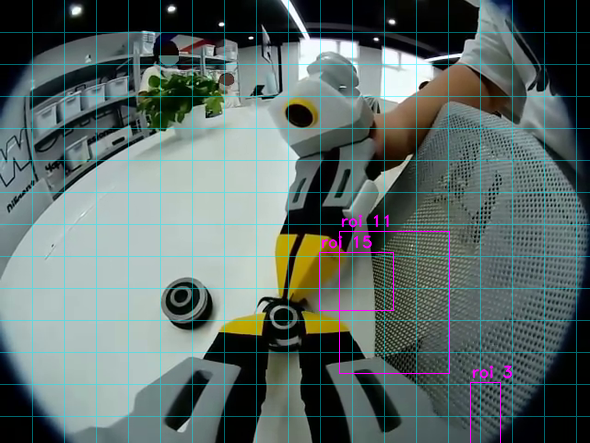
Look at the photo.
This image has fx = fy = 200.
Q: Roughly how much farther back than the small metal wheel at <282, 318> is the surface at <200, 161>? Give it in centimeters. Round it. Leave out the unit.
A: 28
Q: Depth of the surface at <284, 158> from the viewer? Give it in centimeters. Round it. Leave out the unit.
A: 40
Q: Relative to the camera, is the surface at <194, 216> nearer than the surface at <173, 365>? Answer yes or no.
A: No.
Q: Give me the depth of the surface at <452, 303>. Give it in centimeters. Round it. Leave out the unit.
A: 11
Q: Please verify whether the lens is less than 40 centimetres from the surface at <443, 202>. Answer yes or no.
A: Yes.
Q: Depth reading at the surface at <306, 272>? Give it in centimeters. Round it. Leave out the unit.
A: 12
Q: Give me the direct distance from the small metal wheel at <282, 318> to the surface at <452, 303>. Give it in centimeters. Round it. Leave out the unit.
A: 13
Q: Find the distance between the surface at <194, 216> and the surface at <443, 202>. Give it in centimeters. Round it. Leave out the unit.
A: 29
